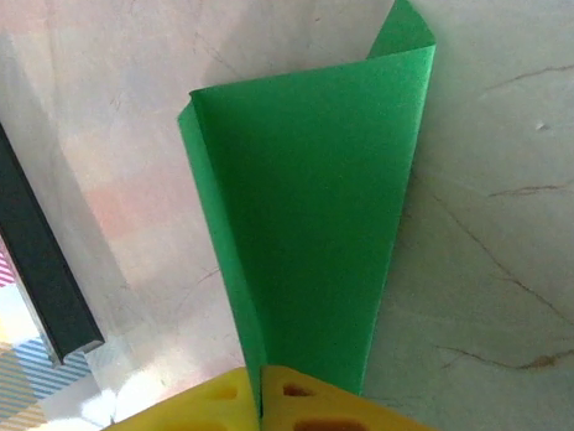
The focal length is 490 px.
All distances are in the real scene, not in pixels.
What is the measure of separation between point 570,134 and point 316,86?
0.129ft

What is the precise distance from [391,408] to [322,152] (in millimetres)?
75

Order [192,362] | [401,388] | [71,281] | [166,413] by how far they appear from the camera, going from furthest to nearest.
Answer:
[71,281], [192,362], [401,388], [166,413]

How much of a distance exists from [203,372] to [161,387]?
107 mm

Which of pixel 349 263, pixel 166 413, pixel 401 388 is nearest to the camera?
pixel 166 413

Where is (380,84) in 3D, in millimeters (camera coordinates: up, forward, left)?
(22, 82, -16)

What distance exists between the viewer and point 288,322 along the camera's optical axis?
11.1cm

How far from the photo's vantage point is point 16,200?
1.490 ft

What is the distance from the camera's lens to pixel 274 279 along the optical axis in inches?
4.22

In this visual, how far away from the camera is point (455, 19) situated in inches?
2.99

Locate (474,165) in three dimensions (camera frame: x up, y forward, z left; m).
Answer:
(0.008, 0.083, -0.031)

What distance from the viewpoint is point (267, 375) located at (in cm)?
8.5

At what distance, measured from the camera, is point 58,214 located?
0.399 meters

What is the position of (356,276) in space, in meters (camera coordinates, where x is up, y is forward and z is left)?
(-0.013, 0.102, -0.014)

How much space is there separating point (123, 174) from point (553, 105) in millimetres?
195

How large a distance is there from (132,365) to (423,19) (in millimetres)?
377

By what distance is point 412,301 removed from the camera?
107 millimetres

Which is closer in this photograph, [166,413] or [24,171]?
[166,413]

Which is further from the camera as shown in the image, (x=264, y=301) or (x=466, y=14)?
(x=264, y=301)

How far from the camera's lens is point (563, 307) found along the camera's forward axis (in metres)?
0.081

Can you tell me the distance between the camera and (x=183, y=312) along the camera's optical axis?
0.234 metres

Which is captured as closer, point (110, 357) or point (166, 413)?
point (166, 413)
